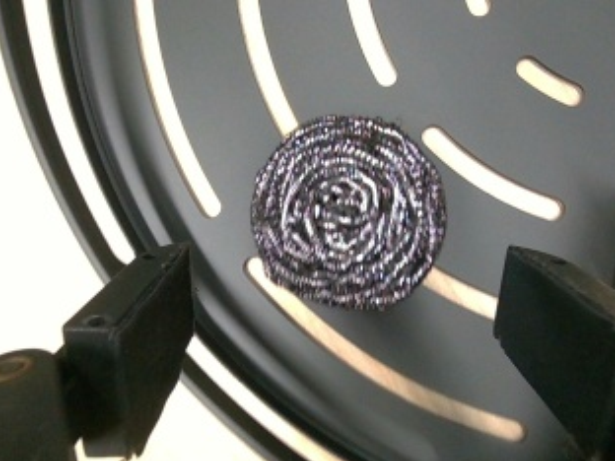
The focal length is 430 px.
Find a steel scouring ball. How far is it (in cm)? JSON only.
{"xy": [349, 211], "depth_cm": 12.1}
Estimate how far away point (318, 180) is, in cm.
12.2
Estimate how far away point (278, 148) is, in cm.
12.6
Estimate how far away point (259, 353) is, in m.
0.163
